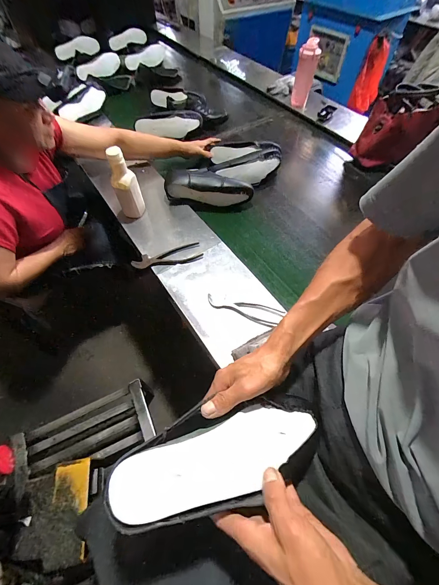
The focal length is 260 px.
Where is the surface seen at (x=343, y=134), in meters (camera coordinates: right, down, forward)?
(0.589, -0.753, 1.267)

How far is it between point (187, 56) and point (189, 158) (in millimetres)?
1197

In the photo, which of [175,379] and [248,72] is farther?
[248,72]

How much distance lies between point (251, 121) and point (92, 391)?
1.604 metres

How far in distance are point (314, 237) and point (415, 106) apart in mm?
684

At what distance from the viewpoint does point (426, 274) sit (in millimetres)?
254

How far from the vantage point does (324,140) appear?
1.214m

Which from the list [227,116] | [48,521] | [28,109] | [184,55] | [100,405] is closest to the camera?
[28,109]

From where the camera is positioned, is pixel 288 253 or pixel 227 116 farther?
pixel 227 116

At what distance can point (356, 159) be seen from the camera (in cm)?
104.5

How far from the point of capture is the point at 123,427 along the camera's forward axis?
3.063 ft

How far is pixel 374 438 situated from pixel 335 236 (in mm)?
688

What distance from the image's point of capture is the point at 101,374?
4.587 feet

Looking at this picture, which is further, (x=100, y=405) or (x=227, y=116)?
(x=227, y=116)

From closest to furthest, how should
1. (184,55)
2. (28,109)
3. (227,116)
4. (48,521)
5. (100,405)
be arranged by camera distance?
(28,109) < (48,521) < (100,405) < (227,116) < (184,55)

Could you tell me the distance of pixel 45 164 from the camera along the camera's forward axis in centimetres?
86.7

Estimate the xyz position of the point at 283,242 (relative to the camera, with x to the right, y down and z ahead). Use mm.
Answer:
(207, -160, 849)

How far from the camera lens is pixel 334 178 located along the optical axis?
1.032m

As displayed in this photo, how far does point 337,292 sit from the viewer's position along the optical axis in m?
0.367

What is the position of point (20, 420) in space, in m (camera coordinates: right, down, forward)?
(-0.930, 0.599, 1.223)

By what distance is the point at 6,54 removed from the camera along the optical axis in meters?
0.565

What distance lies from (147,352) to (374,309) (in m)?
1.008

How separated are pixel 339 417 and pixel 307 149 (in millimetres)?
1185
